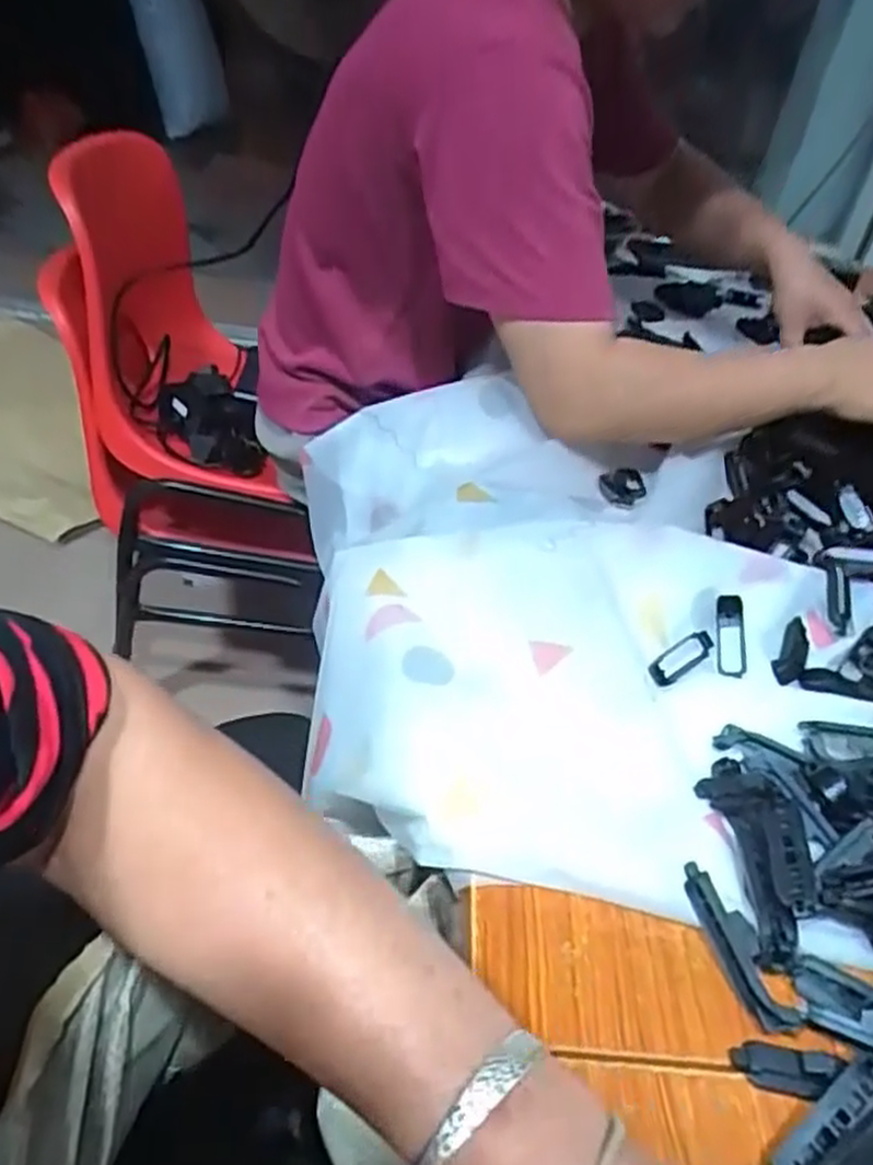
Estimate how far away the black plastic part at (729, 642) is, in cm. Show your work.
Opposite edges: (727, 595), (732, 677)
Actual size: about 5.2 cm
Size in the image = sqrt((732 - 727)^2 + (677 - 595)^2) = 82 px
Focal length: about 830 px
Distance = focal length * actual size / size in the image = 830 * 5.2 / 82 = 52.6 cm
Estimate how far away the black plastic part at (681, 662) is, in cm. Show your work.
Opposite edges: (652, 679), (710, 637)
Actual size: about 4.5 cm
Size in the image = sqrt((710 - 652)^2 + (679 - 637)^2) = 72 px
Distance = focal length * actual size / size in the image = 830 * 4.5 / 72 = 51.9 cm
